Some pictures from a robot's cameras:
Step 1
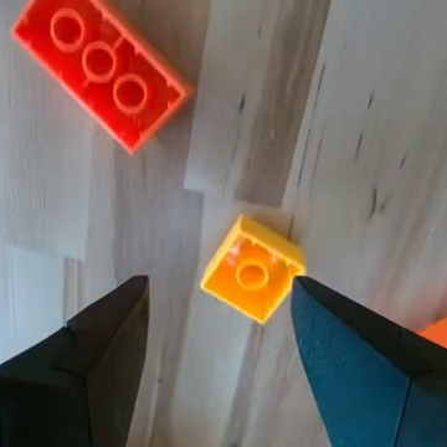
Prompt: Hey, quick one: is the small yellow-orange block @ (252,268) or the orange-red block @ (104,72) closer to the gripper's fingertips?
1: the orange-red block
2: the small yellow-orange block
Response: 2

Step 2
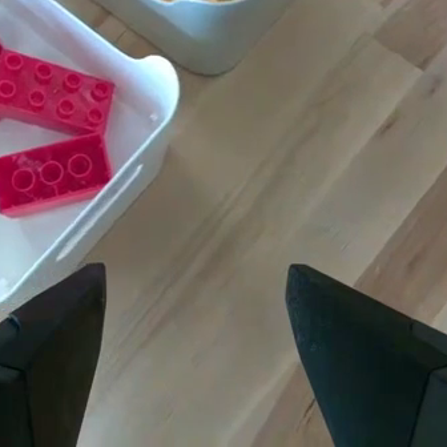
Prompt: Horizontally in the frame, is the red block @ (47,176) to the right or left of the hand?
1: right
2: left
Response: 2

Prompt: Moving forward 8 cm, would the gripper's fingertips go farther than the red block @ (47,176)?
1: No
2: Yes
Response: 1

